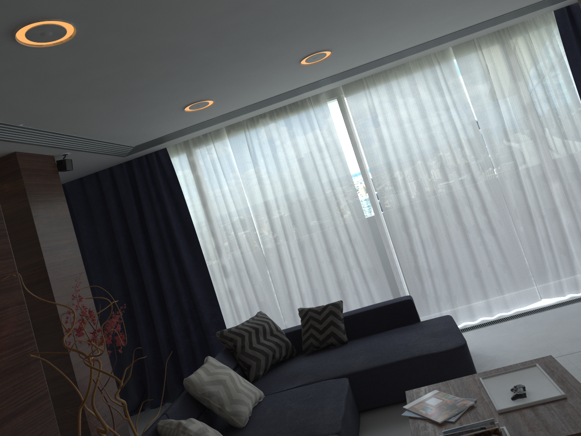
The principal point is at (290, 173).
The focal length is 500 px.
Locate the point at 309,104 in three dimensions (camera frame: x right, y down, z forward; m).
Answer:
(0.19, -0.70, 5.14)

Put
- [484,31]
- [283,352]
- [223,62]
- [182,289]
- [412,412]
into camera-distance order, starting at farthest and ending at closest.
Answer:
[182,289]
[484,31]
[283,352]
[223,62]
[412,412]

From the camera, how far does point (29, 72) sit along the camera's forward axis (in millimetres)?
2551

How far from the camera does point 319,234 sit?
5099mm

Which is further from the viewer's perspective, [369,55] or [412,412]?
[369,55]

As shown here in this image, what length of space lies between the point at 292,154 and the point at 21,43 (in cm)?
322

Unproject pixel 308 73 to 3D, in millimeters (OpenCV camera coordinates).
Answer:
(149, -829, 4166)

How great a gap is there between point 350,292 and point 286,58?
2.55 metres

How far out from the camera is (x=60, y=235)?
13.0 feet

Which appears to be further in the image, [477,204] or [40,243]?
[477,204]

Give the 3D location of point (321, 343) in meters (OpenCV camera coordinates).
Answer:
(0.26, 1.41, 4.17)

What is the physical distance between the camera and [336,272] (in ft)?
16.3

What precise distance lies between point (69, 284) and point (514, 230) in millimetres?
3910

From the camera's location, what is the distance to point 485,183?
4745 mm

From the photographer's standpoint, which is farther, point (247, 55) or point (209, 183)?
point (209, 183)

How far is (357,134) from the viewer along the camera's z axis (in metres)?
5.20

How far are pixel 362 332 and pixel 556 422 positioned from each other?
2359 mm

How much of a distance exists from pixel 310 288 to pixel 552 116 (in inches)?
111

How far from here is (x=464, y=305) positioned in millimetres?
4755

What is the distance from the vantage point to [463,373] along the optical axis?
337 centimetres

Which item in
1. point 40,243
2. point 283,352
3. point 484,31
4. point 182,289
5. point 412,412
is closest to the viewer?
point 412,412

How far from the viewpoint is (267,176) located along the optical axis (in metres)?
5.19

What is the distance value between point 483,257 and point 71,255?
145 inches
